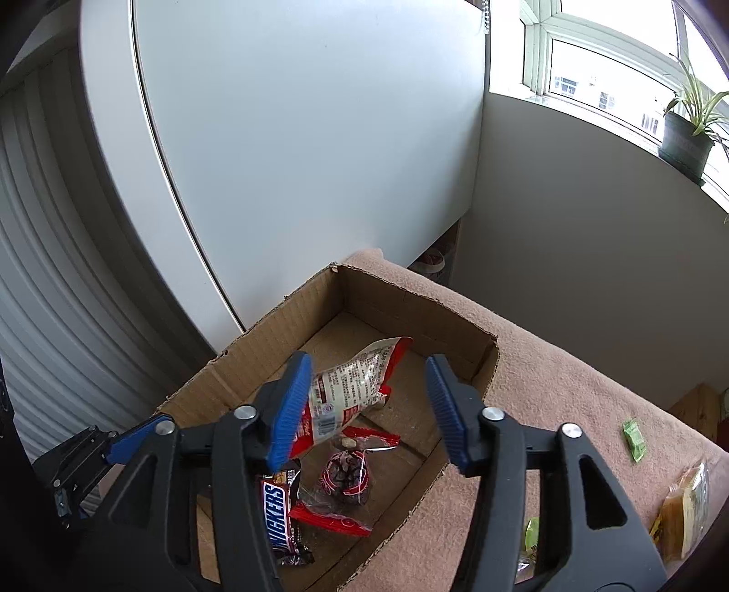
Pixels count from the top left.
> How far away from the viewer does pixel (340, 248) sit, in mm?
361 mm
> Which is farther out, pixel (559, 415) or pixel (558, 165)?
pixel (558, 165)
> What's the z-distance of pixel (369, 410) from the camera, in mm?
216 mm
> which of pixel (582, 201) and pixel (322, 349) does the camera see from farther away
pixel (582, 201)
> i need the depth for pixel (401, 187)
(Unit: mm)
409 mm
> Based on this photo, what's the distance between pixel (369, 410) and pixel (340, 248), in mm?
214 mm
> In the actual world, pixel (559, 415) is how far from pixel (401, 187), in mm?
368 mm
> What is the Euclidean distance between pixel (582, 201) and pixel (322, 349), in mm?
615 mm
